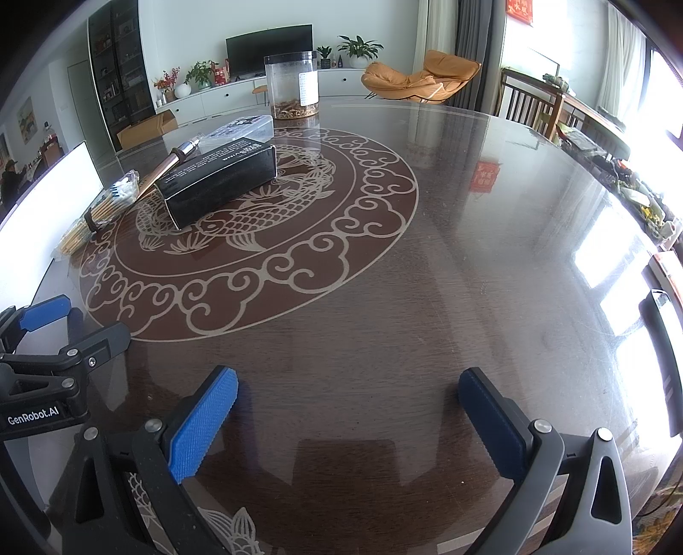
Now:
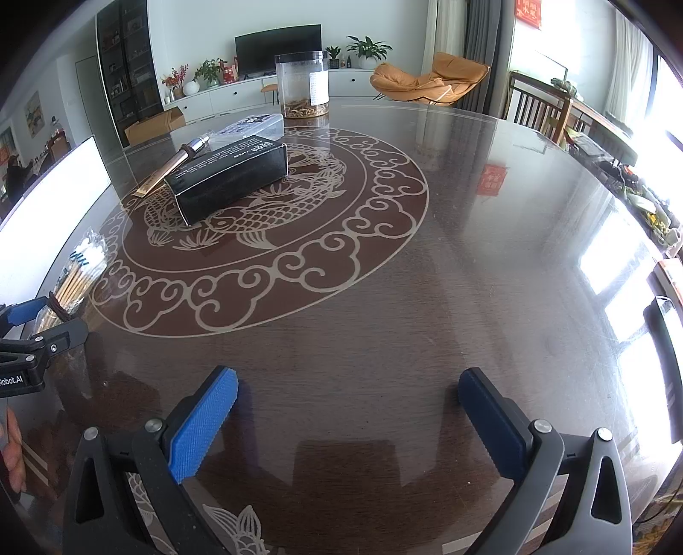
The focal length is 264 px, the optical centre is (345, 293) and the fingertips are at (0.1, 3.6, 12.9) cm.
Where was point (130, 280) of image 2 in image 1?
[123, 285]
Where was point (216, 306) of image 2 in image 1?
[206, 310]
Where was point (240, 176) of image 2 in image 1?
[229, 179]
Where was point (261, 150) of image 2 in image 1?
[250, 152]
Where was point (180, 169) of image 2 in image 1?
[170, 173]
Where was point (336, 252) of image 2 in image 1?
[325, 253]
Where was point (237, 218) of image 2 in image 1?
[227, 221]
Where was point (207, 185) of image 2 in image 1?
[197, 189]
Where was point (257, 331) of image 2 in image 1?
[247, 333]
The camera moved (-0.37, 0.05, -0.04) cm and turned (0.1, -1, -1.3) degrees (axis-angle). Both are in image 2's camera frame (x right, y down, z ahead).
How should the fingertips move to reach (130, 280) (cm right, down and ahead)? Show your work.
Same point in image 1: (123, 285)
Lens distortion: too large to triangulate
Depth ≈ 15.3 cm
Right of the camera ≈ -16.6 cm
Down from the camera ≈ -1.0 cm
Offset = (right, down, depth) - fingertips = (-16.6, -1.0, 15.3) - (0.1, 3.6, 12.9) = (-16.7, -4.6, 2.4) cm
Between the fingers? no
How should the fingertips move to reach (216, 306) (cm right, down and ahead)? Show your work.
Same point in image 1: (206, 310)
Lens distortion: too large to triangulate
Depth ≈ 14.0 cm
Right of the camera ≈ -7.5 cm
Down from the camera ≈ 0.8 cm
Offset = (right, down, depth) - fingertips = (-7.5, 0.8, 14.0) - (0.1, 3.6, 12.9) = (-7.6, -2.8, 1.1) cm
Between the fingers? no
